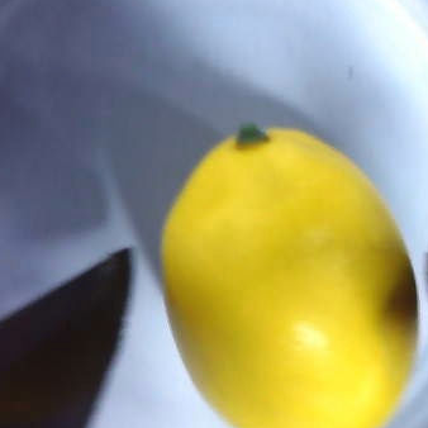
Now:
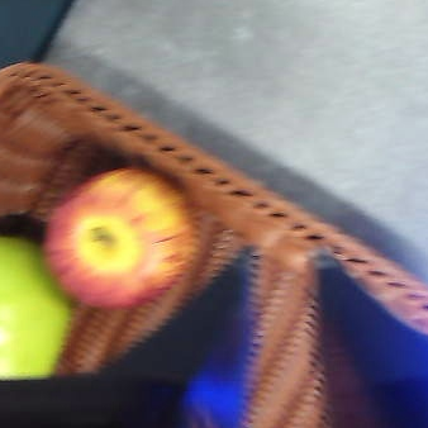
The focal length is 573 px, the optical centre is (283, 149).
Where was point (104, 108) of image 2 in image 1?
out of view
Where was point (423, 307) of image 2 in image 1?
out of view
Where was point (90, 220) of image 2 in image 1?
out of view
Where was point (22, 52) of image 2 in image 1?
out of view
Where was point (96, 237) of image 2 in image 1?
out of view
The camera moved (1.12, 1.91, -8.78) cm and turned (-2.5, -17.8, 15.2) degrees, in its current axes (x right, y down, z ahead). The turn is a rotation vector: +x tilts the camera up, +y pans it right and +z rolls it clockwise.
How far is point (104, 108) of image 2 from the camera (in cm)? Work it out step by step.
Same point in image 1: out of view, so can't triangulate
Estimated depth: about 30.5 cm
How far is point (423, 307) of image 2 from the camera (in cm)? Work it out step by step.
Same point in image 1: out of view, so can't triangulate
Estimated depth: about 28.9 cm
